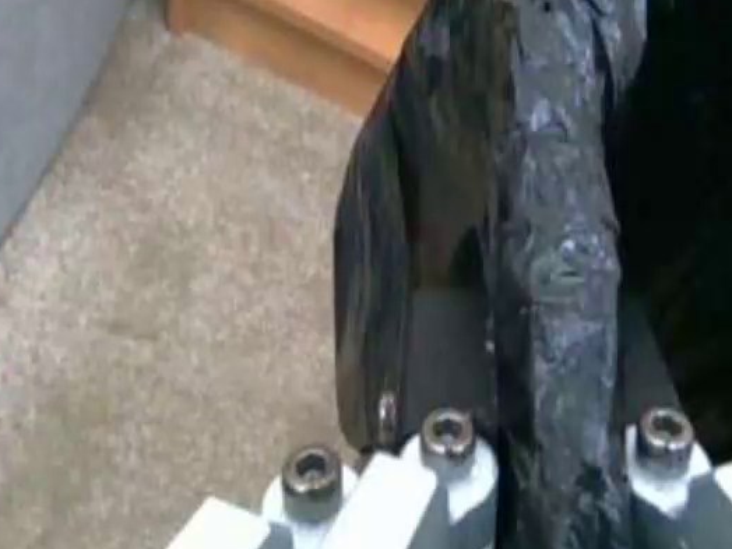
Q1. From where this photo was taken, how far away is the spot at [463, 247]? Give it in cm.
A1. 12.2 cm.

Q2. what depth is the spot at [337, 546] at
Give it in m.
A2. 0.077 m.

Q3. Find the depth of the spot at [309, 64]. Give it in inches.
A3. 26.8 in.

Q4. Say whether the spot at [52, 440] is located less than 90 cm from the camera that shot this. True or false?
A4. True.

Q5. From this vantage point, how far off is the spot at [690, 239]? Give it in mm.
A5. 221 mm.

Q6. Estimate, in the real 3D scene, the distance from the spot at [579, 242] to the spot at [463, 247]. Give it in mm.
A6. 28 mm.

